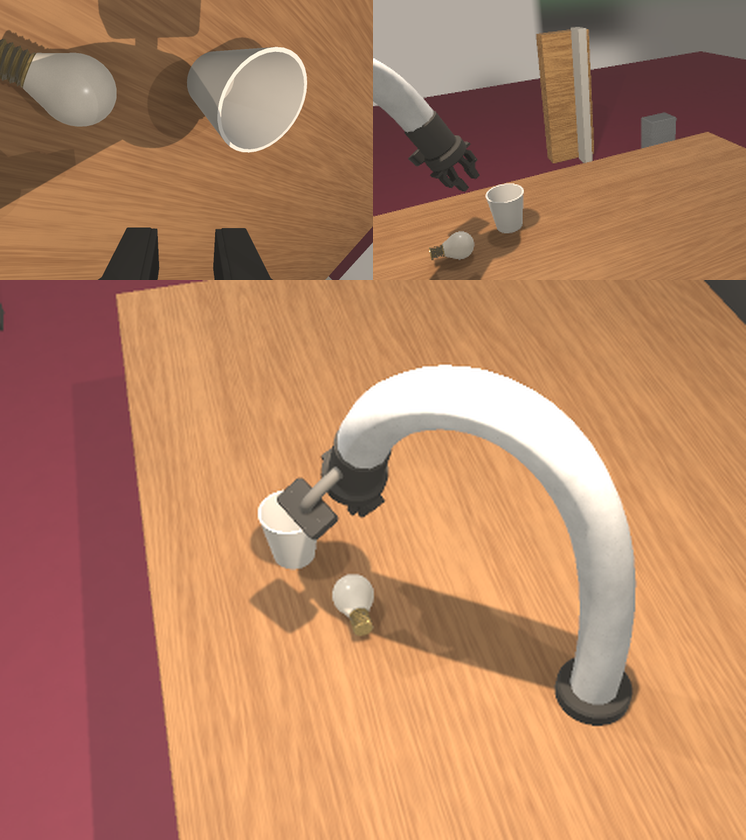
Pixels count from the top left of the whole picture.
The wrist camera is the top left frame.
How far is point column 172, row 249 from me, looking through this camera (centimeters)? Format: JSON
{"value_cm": 34}
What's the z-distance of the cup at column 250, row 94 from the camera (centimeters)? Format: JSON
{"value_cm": 23}
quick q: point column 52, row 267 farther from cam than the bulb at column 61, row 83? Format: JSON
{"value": true}
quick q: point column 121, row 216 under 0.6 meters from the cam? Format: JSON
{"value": true}
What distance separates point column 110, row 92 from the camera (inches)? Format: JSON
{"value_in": 6}
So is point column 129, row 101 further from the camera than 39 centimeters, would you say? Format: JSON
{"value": false}
